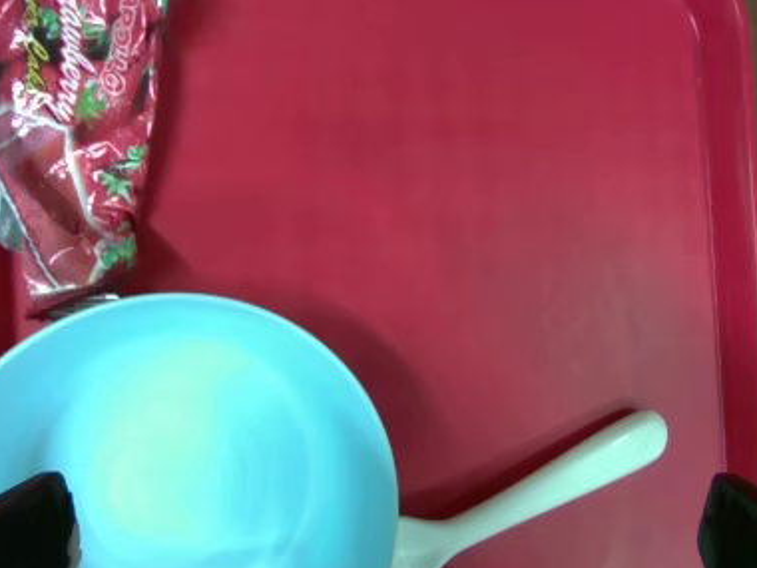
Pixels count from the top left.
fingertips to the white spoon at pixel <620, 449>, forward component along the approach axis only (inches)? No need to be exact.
~5 inches
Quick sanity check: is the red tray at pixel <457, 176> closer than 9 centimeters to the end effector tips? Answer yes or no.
No
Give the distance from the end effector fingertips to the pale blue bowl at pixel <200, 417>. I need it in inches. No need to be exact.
~5 inches
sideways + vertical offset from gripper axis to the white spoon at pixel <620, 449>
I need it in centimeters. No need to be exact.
Right by 9 centimeters, down by 10 centimeters
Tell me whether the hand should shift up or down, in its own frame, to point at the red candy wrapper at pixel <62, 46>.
Up
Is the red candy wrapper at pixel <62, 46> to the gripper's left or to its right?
Left
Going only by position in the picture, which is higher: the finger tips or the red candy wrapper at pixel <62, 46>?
The red candy wrapper at pixel <62, 46>
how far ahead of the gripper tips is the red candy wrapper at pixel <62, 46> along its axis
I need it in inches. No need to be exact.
~5 inches
